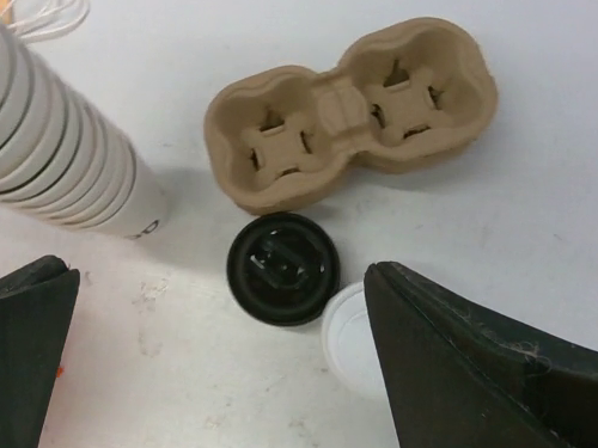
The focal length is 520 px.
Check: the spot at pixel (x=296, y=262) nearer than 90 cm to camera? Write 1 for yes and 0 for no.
1

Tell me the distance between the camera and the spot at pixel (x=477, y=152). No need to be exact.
I'd say 47 cm.

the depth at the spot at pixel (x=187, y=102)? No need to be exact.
Around 51 cm.

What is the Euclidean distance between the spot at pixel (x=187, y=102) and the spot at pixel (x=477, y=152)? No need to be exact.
About 27 cm, straight-line.

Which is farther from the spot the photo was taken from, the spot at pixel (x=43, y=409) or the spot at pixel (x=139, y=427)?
That would be the spot at pixel (x=139, y=427).

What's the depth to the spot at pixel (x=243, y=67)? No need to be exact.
Roughly 51 cm from the viewpoint.

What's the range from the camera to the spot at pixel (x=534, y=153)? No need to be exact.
It's roughly 46 cm from the lens.

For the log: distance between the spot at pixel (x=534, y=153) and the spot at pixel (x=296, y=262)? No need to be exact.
Around 23 cm.

